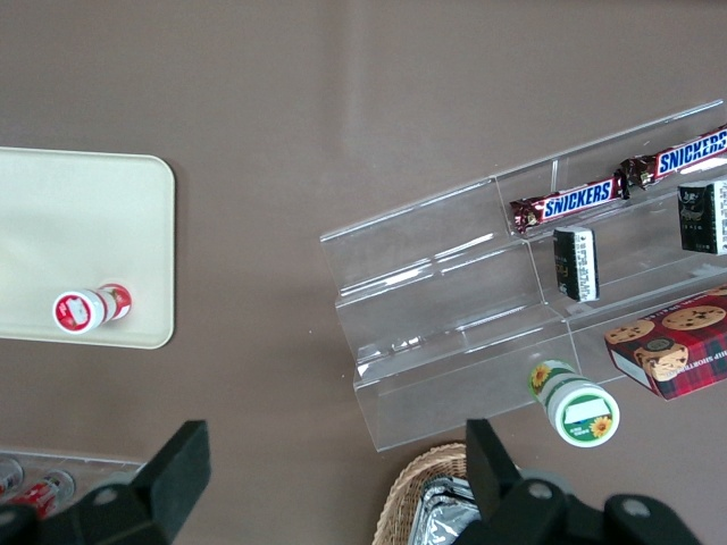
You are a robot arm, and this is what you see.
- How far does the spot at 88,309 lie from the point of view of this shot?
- 53.3 cm
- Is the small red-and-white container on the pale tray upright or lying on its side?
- It is lying on its side.
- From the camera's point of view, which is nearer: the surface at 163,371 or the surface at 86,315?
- the surface at 86,315
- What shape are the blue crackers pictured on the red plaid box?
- The box shows brown cookies with chocolate chips, not blue crackers.
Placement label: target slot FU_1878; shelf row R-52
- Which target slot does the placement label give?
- Target slot FU_1878
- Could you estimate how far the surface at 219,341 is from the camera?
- 62.0 cm
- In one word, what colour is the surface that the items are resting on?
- Brown
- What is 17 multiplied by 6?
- 17 multiplied by 6 is 102.
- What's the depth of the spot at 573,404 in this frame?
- 34.4 cm
